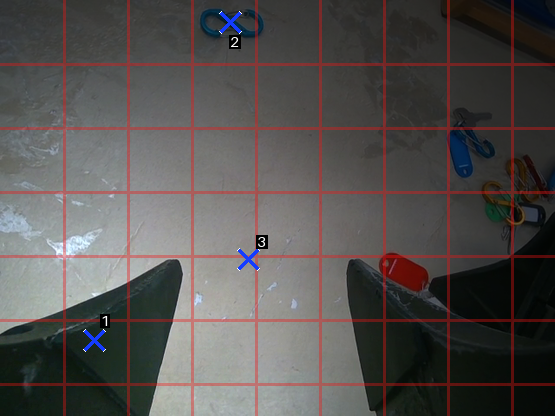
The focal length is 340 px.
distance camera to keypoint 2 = 0.268 meters
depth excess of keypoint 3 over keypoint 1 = 0.172 meters
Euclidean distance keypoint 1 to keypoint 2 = 0.262 meters
